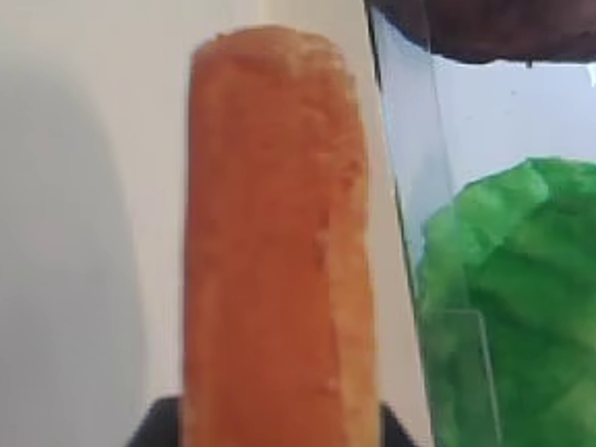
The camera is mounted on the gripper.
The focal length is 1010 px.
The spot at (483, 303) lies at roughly thirty centimetres from the camera.
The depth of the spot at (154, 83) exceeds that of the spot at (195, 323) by fourteen centimetres.
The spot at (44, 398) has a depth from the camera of twenty centimetres.
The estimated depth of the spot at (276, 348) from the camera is nine centimetres.
